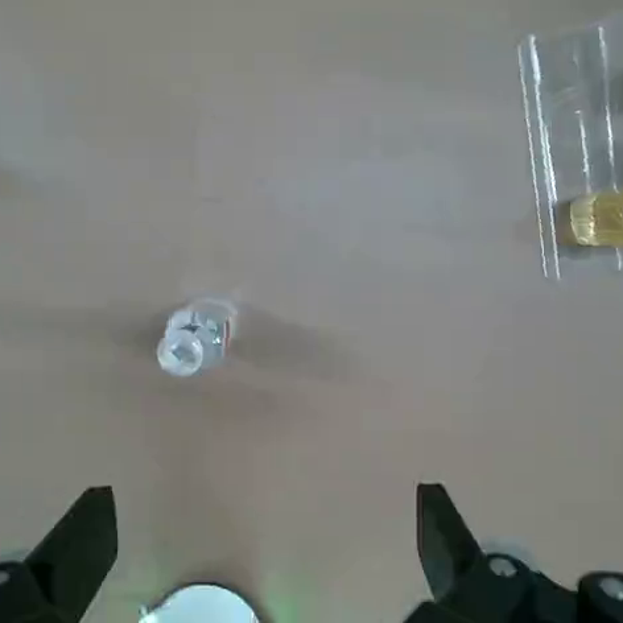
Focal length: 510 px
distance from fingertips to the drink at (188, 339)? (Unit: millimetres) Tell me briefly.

339 mm from the fingertips.

